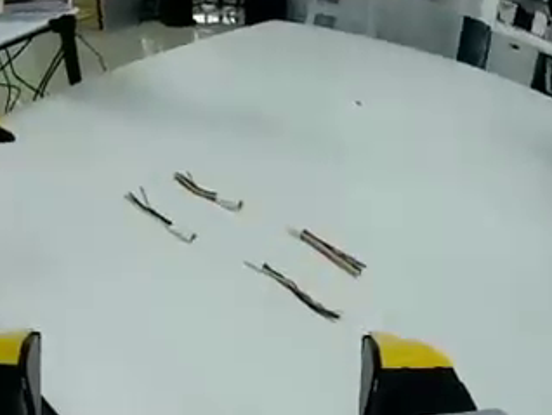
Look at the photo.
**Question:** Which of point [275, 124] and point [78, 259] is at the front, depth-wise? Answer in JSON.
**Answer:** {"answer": "point [78, 259]"}

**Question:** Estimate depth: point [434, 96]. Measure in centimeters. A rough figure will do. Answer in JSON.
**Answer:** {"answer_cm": 70}

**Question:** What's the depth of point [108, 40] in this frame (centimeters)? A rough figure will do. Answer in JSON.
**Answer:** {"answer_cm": 383}

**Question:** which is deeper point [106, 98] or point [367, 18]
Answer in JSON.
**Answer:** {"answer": "point [367, 18]"}

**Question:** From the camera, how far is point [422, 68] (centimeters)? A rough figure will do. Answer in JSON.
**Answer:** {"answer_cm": 86}

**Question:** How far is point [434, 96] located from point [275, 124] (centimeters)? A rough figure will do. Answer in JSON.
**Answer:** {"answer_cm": 40}

